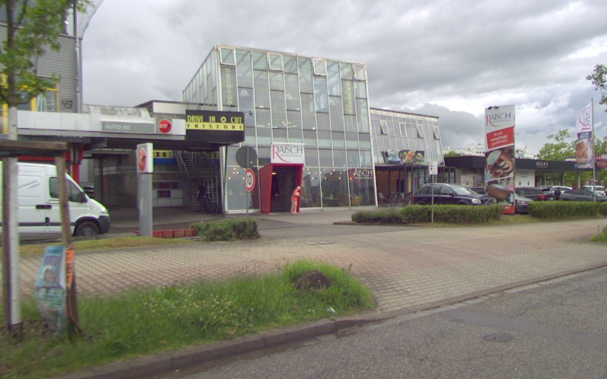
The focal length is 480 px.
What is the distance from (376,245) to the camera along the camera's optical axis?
1210 centimetres

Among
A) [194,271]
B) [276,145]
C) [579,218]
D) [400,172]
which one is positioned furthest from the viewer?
[400,172]

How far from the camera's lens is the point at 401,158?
41.9 metres

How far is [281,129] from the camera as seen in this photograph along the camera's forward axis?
32314mm

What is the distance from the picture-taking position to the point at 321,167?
3324 centimetres

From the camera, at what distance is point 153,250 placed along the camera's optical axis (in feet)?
33.5

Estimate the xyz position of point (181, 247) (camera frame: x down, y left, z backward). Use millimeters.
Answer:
(1242, 2721, -10918)

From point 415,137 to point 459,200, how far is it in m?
26.6

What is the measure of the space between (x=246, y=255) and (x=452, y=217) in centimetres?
1216

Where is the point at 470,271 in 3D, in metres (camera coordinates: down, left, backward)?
(1.52, -3.20, -9.25)

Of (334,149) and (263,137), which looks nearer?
(263,137)

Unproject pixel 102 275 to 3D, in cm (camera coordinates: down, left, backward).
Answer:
(128, 307, -747)

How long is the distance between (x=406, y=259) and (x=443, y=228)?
7.80m

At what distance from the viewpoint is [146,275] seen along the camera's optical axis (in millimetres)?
7638

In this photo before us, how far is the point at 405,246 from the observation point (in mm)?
12105

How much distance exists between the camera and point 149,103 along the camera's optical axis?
3805 cm

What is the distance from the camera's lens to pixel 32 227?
1460 cm

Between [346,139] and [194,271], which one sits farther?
[346,139]

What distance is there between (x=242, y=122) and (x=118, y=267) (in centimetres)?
1833

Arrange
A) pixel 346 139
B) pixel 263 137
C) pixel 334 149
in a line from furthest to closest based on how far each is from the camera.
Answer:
1. pixel 334 149
2. pixel 346 139
3. pixel 263 137

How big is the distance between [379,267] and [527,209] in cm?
1960

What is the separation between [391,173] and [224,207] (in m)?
21.1

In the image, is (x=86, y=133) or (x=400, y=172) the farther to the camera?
(x=400, y=172)
